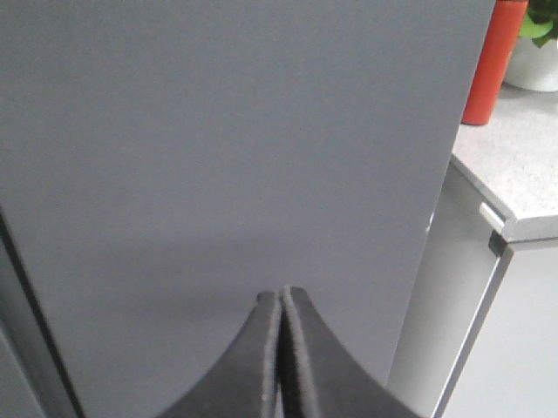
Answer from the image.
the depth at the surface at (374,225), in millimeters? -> 462mm
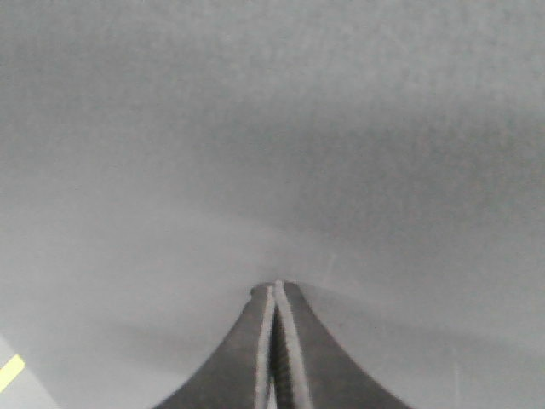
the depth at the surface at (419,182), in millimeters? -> 90mm
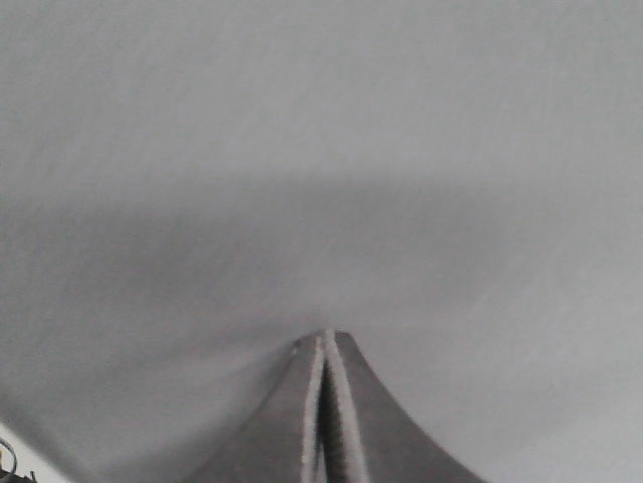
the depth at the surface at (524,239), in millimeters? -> 122mm
